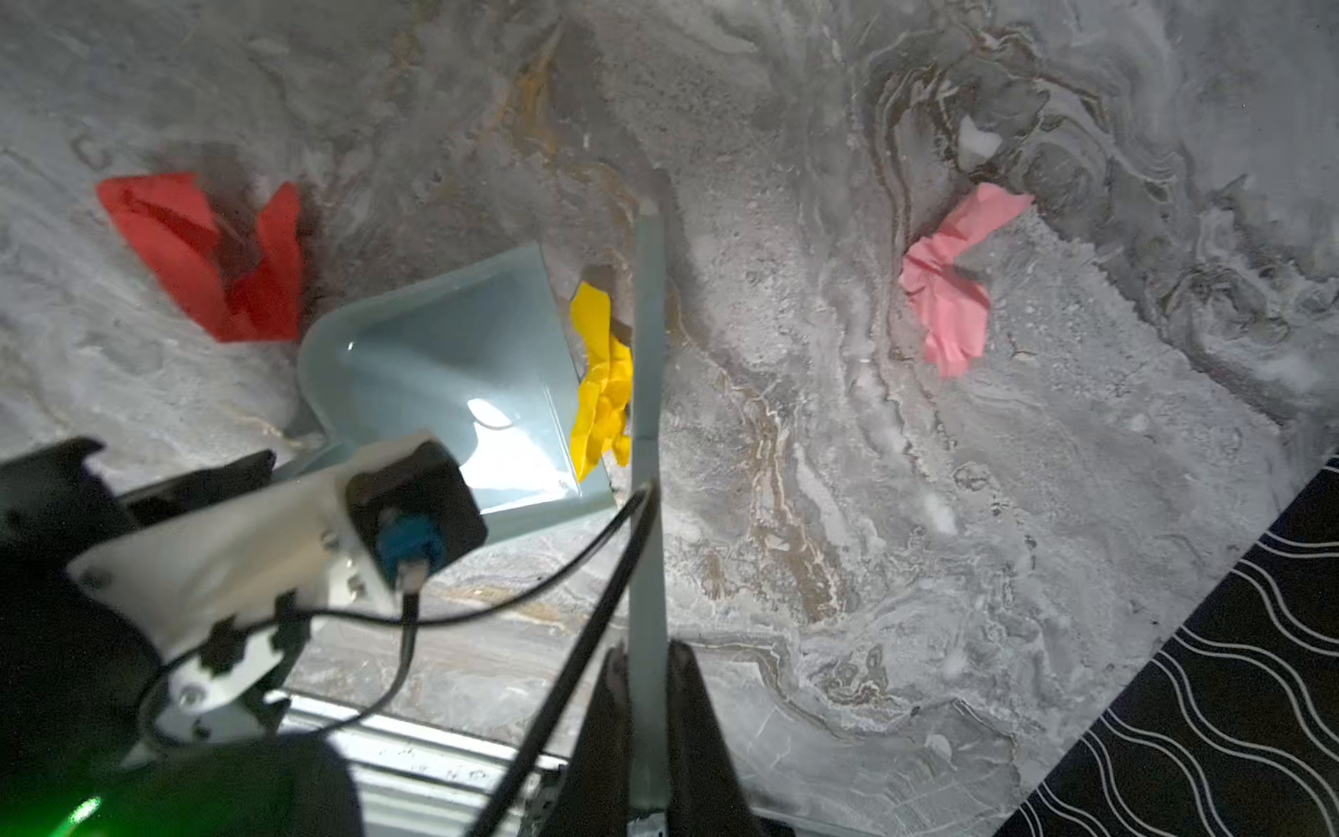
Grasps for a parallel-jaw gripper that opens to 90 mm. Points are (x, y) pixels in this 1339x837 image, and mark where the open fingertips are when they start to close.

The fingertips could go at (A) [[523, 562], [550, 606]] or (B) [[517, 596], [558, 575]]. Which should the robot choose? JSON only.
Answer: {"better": "A", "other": "too_narrow"}

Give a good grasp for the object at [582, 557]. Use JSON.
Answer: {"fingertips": [[522, 568], [552, 603]]}

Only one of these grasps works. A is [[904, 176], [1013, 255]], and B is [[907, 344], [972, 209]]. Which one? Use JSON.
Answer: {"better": "A", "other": "too_narrow"}

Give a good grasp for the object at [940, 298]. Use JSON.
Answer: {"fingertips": [[928, 377], [973, 170]]}

